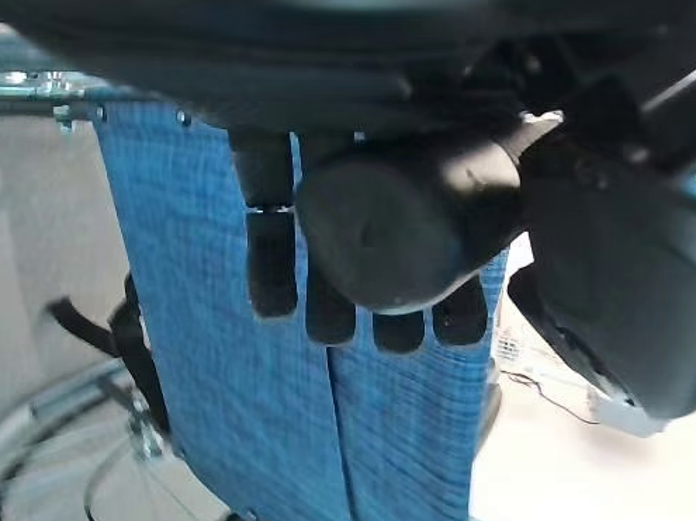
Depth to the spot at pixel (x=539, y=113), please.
~2.6 in
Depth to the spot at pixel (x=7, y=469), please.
~25.7 in
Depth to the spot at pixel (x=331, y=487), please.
~14.3 in
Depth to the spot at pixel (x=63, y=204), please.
~28.4 in
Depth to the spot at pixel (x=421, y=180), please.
~2.8 in
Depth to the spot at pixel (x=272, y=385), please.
~14.5 in
